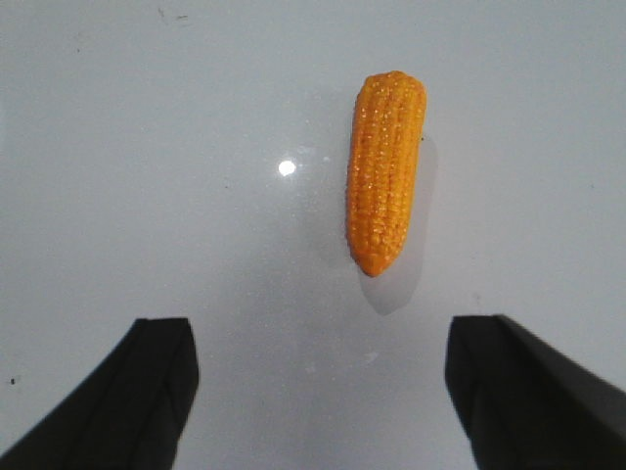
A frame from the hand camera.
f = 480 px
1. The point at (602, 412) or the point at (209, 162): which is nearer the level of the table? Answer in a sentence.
The point at (209, 162) is lower.
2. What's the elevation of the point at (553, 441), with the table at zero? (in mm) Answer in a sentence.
Its height is 202 mm.
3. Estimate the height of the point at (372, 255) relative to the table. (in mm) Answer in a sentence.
It's 27 mm up.
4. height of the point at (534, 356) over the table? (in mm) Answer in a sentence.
It's 194 mm up.
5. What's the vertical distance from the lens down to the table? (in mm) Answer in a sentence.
It's 288 mm up.
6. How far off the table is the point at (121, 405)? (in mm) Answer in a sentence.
Its height is 205 mm.
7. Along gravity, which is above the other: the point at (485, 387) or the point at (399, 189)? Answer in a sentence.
The point at (485, 387) is higher.
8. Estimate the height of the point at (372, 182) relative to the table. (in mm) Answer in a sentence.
It's 39 mm up.
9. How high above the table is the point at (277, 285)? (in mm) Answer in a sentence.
Its height is 0 mm.
